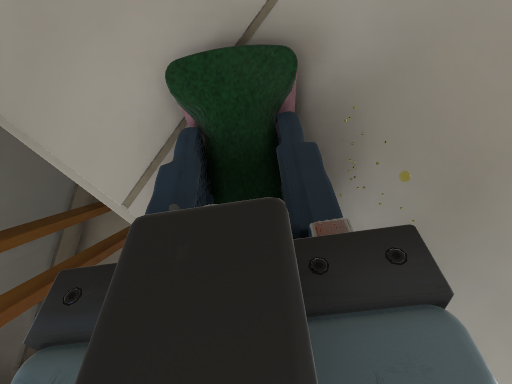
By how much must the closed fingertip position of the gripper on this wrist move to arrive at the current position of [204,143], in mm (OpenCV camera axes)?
(-21, 0, 5)

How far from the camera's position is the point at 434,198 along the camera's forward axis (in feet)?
0.559

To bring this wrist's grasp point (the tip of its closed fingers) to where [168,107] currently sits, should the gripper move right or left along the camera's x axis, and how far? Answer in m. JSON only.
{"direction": "left", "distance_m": 0.043}

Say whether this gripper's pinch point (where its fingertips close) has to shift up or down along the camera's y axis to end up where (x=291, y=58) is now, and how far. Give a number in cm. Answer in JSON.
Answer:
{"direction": "up", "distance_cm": 3.5}

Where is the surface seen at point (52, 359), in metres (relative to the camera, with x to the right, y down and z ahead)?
(-0.043, 0.035, 0.062)

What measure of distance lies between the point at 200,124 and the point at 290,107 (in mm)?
47

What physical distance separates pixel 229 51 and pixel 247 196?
68mm

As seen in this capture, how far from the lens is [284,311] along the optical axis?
0.040 metres

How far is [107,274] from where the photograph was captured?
0.250ft

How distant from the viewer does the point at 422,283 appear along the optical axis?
0.203 ft

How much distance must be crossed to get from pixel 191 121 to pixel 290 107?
52mm

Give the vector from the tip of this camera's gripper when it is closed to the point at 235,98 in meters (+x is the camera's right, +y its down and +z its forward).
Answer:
(-0.002, -0.018, -0.018)

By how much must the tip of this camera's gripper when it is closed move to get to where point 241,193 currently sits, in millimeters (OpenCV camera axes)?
(0, 27, -12)

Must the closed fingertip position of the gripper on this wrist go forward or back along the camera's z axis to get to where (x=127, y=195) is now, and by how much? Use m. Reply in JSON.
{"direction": "forward", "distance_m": 0.023}

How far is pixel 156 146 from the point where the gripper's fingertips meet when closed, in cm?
5.4

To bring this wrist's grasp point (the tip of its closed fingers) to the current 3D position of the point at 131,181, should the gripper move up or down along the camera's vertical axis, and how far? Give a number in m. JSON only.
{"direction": "down", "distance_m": 0.020}

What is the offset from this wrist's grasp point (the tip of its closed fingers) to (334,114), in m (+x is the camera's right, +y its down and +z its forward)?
(0.052, -0.018, 0.011)

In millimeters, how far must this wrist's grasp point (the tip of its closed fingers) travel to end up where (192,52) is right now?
60

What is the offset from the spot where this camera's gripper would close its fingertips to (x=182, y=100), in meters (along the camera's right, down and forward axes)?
(-0.028, -0.018, -0.015)

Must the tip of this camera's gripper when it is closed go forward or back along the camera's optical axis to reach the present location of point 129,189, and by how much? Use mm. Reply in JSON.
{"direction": "forward", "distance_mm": 22}
